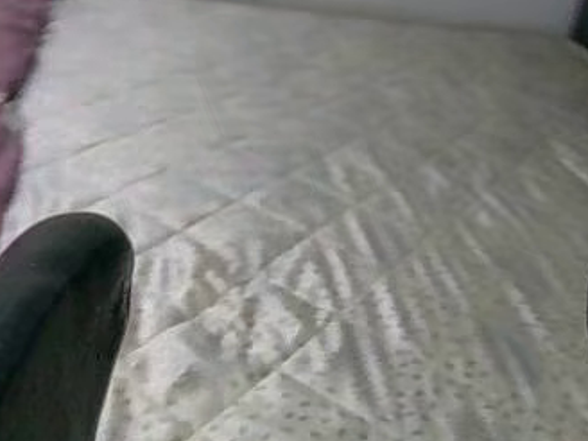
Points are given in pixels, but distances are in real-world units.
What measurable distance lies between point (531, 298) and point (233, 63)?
589 mm

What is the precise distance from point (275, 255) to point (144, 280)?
133mm

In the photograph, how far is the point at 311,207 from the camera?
80.2cm

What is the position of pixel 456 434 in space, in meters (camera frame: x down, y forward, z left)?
(0.166, 0.560, -0.125)

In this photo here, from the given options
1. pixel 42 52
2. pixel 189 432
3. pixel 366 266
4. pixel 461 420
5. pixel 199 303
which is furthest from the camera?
pixel 42 52

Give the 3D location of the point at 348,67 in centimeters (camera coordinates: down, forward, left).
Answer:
(-24.8, 118.0, -8.8)

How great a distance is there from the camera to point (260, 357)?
59.8 centimetres

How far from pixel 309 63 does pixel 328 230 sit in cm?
46.6

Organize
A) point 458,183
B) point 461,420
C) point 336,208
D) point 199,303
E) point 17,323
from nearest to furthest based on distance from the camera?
point 17,323 → point 461,420 → point 199,303 → point 336,208 → point 458,183

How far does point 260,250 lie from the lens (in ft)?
2.362

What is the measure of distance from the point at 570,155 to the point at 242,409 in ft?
2.295

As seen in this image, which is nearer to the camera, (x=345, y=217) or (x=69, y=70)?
(x=345, y=217)

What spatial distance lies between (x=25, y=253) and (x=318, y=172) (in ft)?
2.593

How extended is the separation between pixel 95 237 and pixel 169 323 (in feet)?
1.752

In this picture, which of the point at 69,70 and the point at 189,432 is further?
the point at 69,70

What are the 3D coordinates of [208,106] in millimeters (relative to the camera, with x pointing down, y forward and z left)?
(-149, 963, 112)

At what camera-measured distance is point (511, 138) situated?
1052 millimetres

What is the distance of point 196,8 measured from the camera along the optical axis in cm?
128.3

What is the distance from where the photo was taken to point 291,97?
1037 millimetres

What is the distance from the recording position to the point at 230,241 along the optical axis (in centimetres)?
72.6

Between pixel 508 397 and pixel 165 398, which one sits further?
pixel 508 397

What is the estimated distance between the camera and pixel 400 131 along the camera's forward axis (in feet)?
3.292

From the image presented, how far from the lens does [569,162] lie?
40.24 inches
